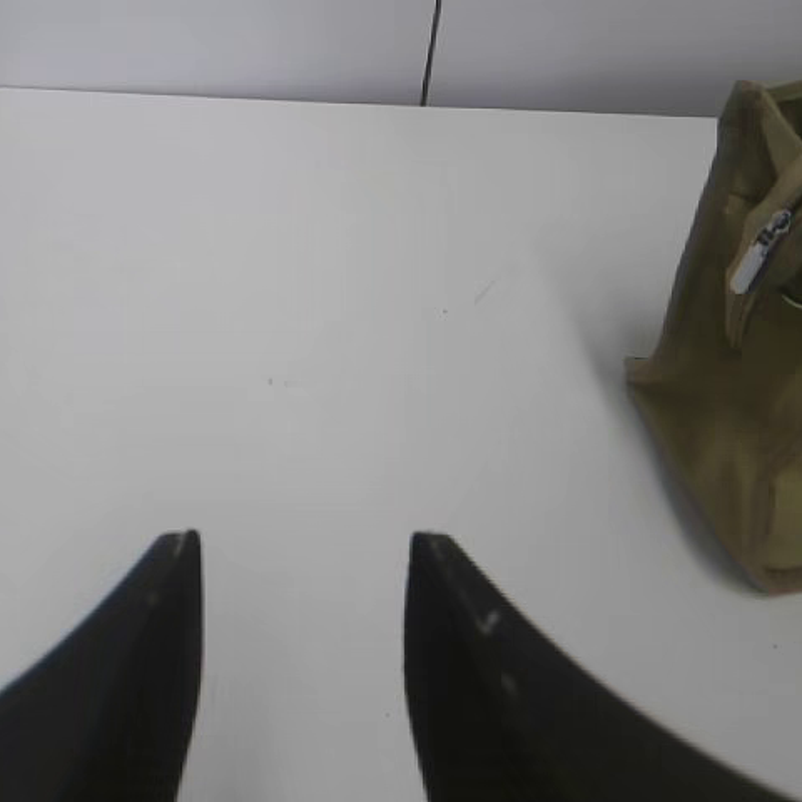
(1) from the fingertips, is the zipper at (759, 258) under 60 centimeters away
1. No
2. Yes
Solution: 2
